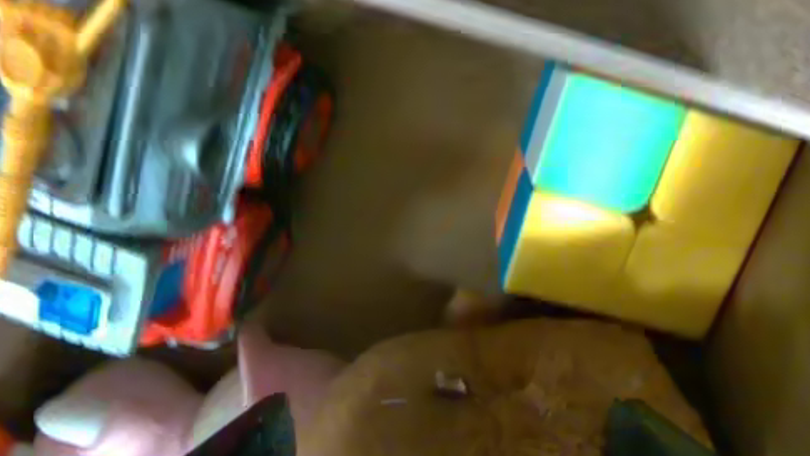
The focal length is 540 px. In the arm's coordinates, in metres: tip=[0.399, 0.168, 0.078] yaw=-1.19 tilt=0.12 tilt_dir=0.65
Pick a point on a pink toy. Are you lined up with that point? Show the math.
Pink toy: pixel (124, 421)
Spot straight below the gripper: (466, 255)
Offset right in the picture ~ -0.094 m
Offset up in the picture ~ -0.036 m
Picture right, in the arm's axes = (cos(yaw), sin(yaw)) = (cos(-1.19), sin(-1.19)) = (0.372, -0.928)
Picture up, in the arm's axes = (-sin(yaw), cos(yaw)) = (0.928, 0.372)
Move = offset right * picture right + offset up * picture up = -0.094 * (0.372, -0.928) + (-0.036) * (0.928, 0.372) = (-0.068, 0.074) m
Goal = tip + move = (0.399, 0.168) + (-0.068, 0.074) = (0.331, 0.242) m
Distance to move = sqrt((-0.068)**2 + 0.074**2) = 0.100 m
Lined up (within 0.02 m)? 0.100 >= 0.02, so no
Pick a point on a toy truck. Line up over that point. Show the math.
Toy truck: pixel (136, 258)
Spot straight below the gripper: (466, 255)
Offset right in the picture ~ -0.063 m
Offset up in the picture ~ 0.024 m
Picture right, in the arm's axes = (cos(yaw), sin(yaw)) = (cos(-1.19), sin(-1.19)) = (0.372, -0.928)
Picture up, in the arm's axes = (-sin(yaw), cos(yaw)) = (0.928, 0.372)
Move = offset right * picture right + offset up * picture up = -0.063 * (0.372, -0.928) + 0.024 * (0.928, 0.372) = (-0.001, 0.067) m
Goal = tip + move = (0.399, 0.168) + (-0.001, 0.067) = (0.398, 0.235) m
Distance to move = sqrt((-0.001)**2 + 0.067**2) = 0.067 m
Lined up before moving (within 0.02 m)? 0.067 >= 0.02, so no
